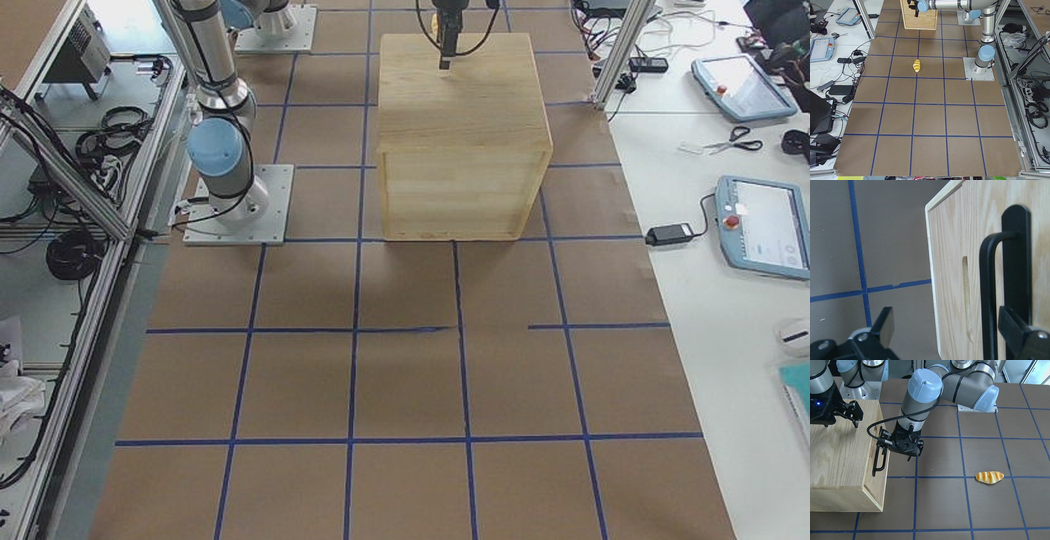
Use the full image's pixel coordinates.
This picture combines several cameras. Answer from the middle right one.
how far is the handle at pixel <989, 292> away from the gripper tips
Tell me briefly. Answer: The gap from the gripper tips to the handle at pixel <989, 292> is around 44 millimetres.
